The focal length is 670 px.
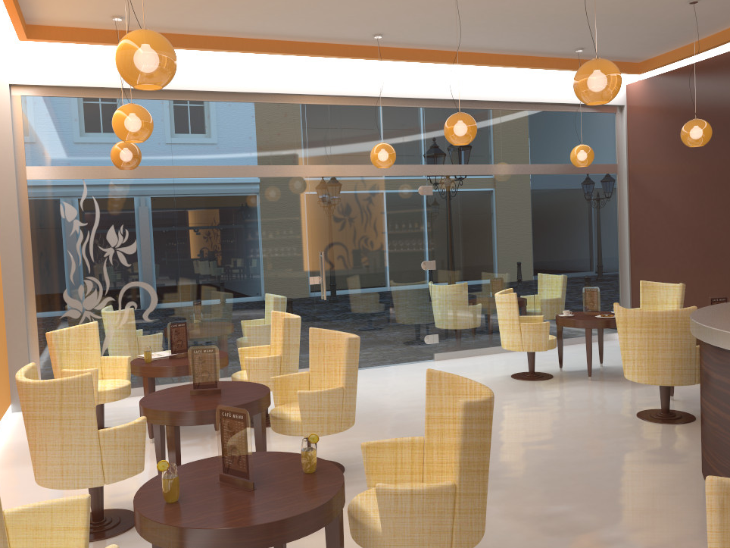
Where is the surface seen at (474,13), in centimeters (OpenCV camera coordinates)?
(115, -273, 706)

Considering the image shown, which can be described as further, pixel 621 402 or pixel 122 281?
pixel 122 281

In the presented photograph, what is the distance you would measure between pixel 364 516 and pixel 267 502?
54cm

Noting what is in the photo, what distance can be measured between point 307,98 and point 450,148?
2.08 meters

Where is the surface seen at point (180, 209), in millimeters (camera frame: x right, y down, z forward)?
(-2157, -753, 7838)

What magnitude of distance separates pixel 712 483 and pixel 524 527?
88.9 inches

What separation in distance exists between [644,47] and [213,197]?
230 inches

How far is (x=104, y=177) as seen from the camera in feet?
24.7

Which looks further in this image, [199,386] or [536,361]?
[536,361]

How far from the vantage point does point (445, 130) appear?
236 inches

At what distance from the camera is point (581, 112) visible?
9848 millimetres

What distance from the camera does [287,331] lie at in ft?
20.0

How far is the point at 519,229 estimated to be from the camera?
9527 millimetres

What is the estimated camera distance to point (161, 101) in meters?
7.73

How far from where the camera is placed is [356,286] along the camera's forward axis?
28.4ft

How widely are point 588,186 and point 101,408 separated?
288 inches

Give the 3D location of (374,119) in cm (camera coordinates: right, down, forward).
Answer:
(12, -200, 868)

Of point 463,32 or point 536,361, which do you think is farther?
point 536,361

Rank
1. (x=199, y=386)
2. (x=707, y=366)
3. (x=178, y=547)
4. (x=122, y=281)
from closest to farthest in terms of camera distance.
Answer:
(x=178, y=547)
(x=707, y=366)
(x=199, y=386)
(x=122, y=281)

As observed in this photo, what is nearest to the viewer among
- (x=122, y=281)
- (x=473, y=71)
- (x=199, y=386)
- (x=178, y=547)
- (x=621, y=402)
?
(x=178, y=547)

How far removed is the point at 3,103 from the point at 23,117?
0.23 meters

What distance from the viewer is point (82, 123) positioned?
7427 mm

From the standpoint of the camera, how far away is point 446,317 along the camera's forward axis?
9148mm
